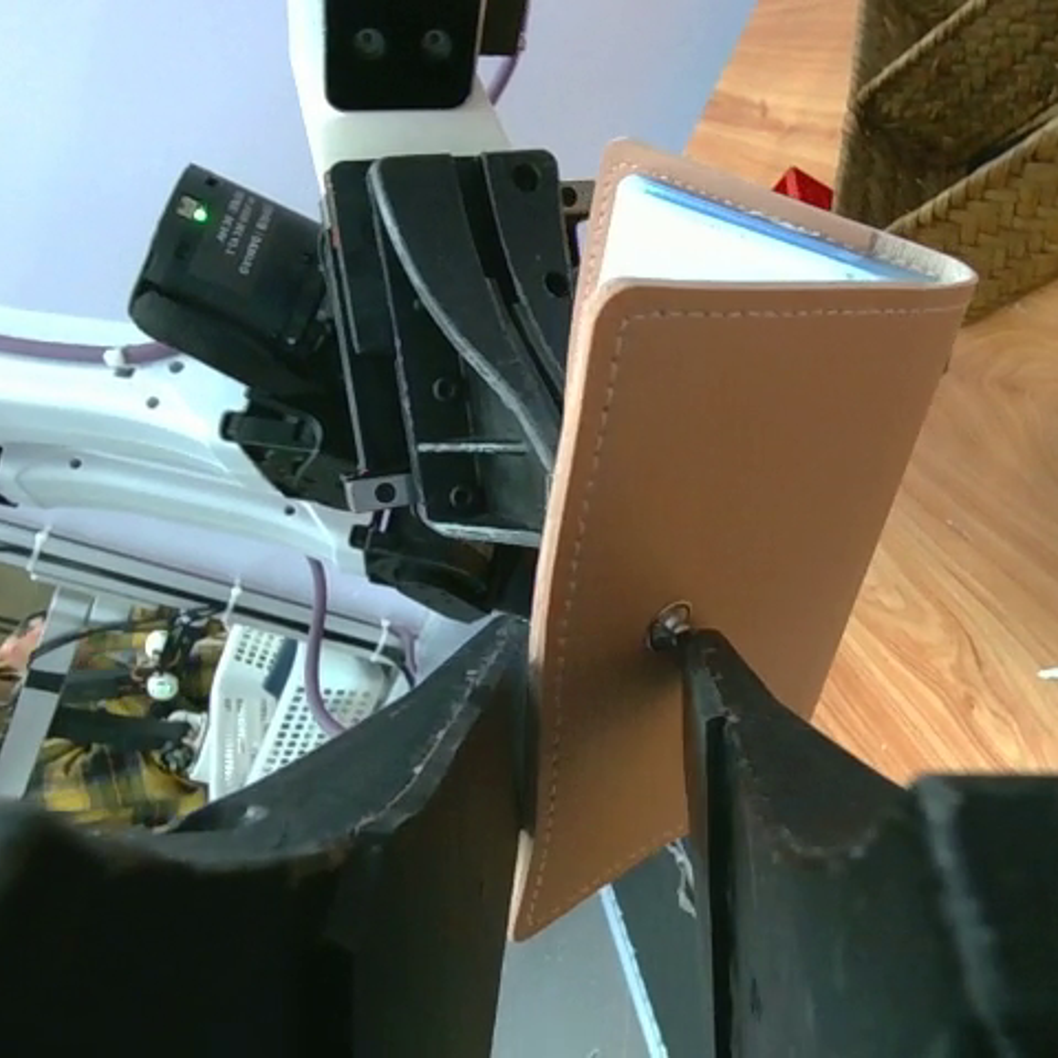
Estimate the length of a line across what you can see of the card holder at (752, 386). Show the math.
Real size ≈ 12.4 cm
Edges: (538, 928), (796, 203)
Size in the image = √((796 - 538)² + (928 - 203)²) = 770 px
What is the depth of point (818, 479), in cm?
14.4
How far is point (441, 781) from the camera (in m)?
0.086
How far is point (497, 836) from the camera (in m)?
0.116
